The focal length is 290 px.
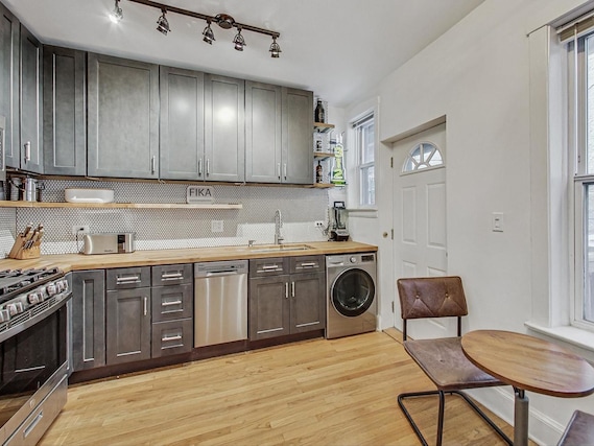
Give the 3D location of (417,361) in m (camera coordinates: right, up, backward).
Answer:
(0.69, -0.79, -1.61)

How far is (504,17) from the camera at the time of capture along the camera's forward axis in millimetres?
1753

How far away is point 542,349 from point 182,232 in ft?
10.1

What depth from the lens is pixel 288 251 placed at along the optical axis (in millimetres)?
2894

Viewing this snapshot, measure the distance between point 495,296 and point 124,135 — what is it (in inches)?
127

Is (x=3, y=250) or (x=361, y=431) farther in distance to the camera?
(x=3, y=250)

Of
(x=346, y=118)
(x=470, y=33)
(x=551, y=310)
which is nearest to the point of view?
(x=551, y=310)

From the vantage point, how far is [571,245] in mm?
1523

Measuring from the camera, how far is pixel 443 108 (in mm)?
2253

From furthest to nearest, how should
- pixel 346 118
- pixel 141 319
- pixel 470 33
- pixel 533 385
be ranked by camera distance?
pixel 346 118 > pixel 141 319 > pixel 470 33 > pixel 533 385

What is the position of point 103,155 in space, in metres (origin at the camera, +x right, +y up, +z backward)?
(-1.68, 0.60, -2.63)

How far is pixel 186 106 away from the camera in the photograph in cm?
284

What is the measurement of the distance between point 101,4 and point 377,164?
2634 millimetres

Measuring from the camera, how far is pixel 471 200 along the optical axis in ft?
6.62

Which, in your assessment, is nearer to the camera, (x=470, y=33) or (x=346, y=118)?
(x=470, y=33)

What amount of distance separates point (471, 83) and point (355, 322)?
239 cm

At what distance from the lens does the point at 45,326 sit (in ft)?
5.90

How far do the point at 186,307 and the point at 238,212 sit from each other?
121 cm

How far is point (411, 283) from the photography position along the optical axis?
2014 millimetres

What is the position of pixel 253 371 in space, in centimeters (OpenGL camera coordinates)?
(-36, -124, -245)

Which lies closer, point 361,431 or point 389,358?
point 361,431

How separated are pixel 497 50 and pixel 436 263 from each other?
5.32 ft

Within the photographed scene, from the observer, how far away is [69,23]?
7.34 feet
